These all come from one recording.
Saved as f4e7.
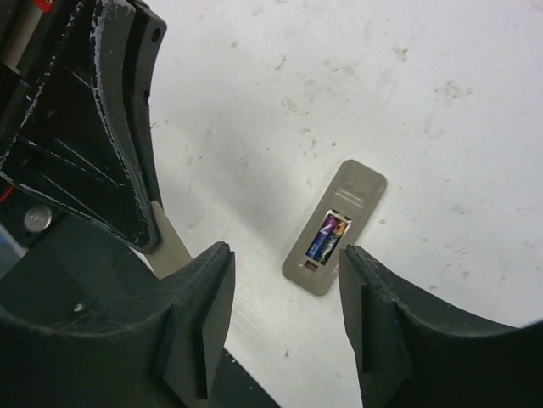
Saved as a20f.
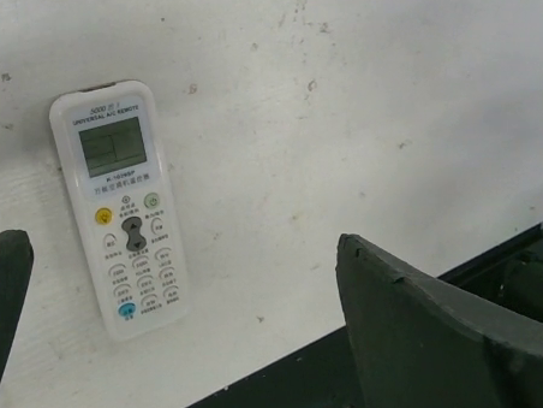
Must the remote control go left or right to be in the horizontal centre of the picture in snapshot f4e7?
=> left
